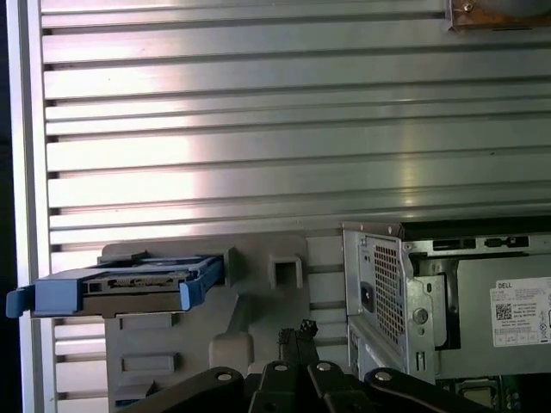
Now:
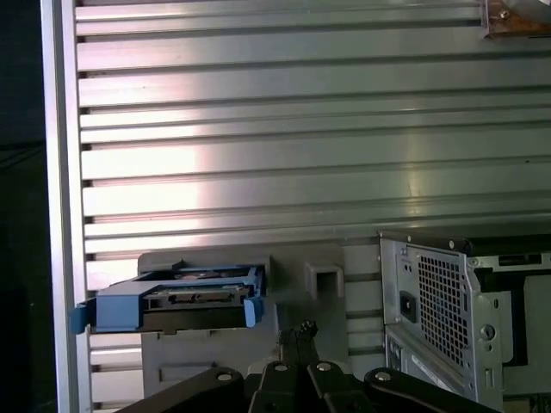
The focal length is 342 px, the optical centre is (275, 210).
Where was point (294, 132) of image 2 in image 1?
[259, 124]
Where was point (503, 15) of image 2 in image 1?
[466, 8]
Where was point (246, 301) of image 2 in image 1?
[182, 285]
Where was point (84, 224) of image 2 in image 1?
[50, 216]
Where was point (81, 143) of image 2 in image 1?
[46, 135]
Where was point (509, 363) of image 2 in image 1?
[442, 347]
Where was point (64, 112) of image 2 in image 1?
[29, 104]
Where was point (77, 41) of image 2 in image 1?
[42, 34]
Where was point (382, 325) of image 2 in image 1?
[345, 316]
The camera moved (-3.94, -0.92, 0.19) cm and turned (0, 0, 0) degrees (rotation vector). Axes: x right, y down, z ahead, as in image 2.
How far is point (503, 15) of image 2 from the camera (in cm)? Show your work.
Match in image 1: (466, 8)
Lens distortion: small
Corrected for the turn = (466, 8) rotated by (0, 0, 0) degrees = (466, 8)
Parallax in x = 466 - 503 = -37 px
Pixels from centre = 466 - 275 = 191 px
Depth = (focal length * move right - pixels from centre * move ahead) / parallax = (342 * (-3.94) - 191 * 0.19) / (-37) = (-1347.48 - 36.29) / (-37) = -1383.77 / (-37) = 37.4 cm
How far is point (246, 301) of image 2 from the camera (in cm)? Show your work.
Match in image 1: (182, 285)
Lens distortion: small
Corrected for the turn = (182, 285) rotated by (0, 0, 0) degrees = (182, 285)
Parallax in x = 182 - 246 = -64 px
Pixels from centre = 182 - 275 = -93 px
Depth = (focal length * move right - pixels from centre * move ahead) / parallax = (342 * (-3.94) - (-93) * 0.19) / (-64) = (-1347.48 - (-17.67)) / (-64) = -1329.81 / (-64) = 20.8 cm
